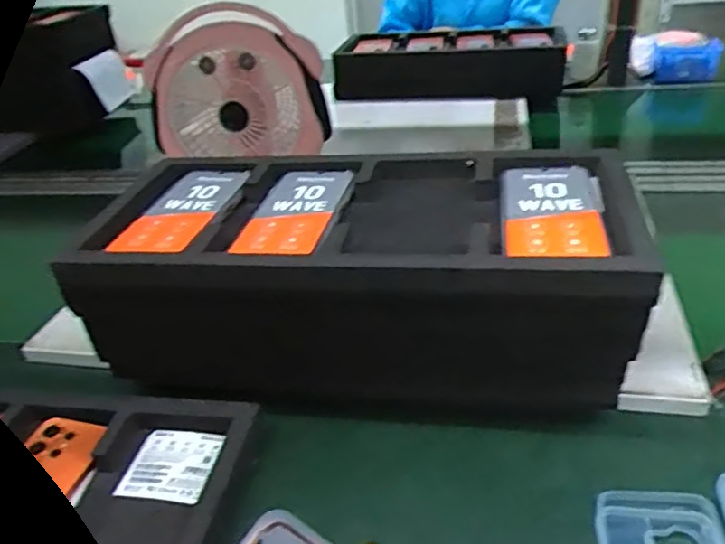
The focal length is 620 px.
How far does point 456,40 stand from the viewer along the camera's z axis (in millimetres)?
1341

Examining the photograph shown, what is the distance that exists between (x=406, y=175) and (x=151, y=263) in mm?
269

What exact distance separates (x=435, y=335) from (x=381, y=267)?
8.1 centimetres

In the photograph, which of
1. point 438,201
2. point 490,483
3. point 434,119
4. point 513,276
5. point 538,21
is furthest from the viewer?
point 538,21

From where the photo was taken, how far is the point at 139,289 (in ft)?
1.66

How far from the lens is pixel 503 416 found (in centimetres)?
55.6

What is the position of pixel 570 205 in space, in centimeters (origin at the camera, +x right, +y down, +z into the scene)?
(17.8, -5.7, 53.3)

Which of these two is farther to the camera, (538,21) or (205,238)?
(538,21)

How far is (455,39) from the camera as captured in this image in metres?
1.35

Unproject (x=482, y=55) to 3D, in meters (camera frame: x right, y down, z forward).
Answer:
(0.245, -0.443, 1.273)

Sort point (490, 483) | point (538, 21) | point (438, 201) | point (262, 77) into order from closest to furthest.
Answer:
point (490, 483)
point (438, 201)
point (262, 77)
point (538, 21)

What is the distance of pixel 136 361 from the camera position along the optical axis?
0.58 m

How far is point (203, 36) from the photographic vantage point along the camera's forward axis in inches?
32.50

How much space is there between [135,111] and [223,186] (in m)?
0.90

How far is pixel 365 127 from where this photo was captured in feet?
4.00

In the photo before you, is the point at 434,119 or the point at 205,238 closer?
the point at 205,238

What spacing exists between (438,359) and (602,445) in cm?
15.3

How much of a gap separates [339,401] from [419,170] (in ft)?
0.81

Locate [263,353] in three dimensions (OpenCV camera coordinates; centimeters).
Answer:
(-8.8, 7.3, 55.3)

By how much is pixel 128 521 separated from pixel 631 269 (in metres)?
0.43

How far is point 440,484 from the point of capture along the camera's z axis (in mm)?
514

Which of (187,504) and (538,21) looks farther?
(538,21)

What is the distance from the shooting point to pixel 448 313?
484mm
